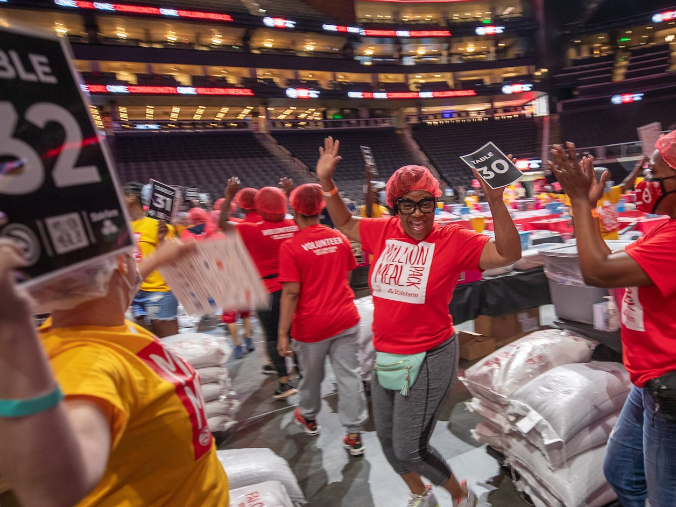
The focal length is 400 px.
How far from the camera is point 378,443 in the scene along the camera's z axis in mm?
2856

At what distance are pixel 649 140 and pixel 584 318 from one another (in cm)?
138

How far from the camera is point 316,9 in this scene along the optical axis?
31181 mm

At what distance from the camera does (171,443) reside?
0.85 m

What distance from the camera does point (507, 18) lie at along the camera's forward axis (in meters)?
35.3

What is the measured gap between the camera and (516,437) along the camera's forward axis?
226 cm

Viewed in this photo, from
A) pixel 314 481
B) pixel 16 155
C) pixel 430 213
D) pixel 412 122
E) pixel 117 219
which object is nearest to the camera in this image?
pixel 16 155

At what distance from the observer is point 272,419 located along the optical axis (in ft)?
10.6

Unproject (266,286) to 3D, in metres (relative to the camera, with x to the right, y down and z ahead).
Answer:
(-0.61, 0.28, 3.40)

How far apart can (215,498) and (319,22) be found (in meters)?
33.0

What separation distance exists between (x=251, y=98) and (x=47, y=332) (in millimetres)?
26629

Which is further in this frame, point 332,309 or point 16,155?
point 332,309

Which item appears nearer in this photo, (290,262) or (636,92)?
(290,262)

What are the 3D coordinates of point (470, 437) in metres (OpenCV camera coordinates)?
(0.91, 1.27, 2.83)

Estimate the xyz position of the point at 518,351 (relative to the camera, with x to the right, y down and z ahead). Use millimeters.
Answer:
(1137, 623, 2631)

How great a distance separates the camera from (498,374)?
248 centimetres

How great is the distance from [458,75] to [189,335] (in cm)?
3705

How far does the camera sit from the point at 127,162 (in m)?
19.8

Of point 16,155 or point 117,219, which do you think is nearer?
point 16,155

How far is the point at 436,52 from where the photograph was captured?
35.4 meters

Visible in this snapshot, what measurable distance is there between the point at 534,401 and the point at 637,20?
40.2m

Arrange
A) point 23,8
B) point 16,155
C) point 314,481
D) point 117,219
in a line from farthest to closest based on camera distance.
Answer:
point 23,8 > point 314,481 > point 117,219 > point 16,155

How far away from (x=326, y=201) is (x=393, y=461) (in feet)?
4.58
